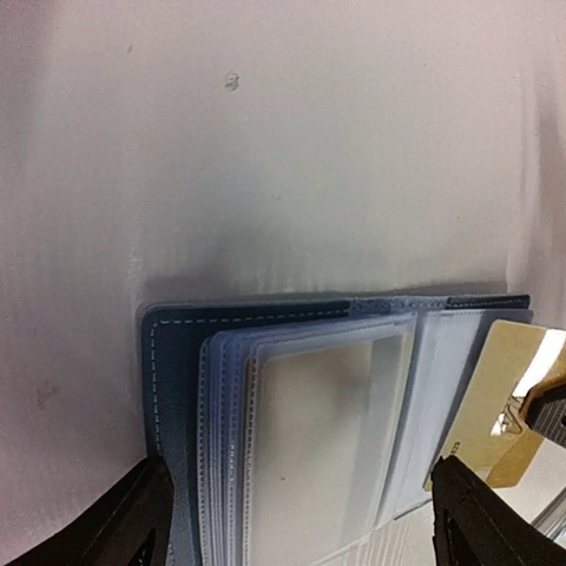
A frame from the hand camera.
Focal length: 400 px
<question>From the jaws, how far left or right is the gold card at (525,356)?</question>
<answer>85 mm to the right</answer>
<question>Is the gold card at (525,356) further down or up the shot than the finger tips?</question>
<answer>Up</answer>
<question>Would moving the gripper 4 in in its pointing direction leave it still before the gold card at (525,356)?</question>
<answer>No</answer>
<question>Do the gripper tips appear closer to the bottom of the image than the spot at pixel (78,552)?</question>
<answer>No</answer>
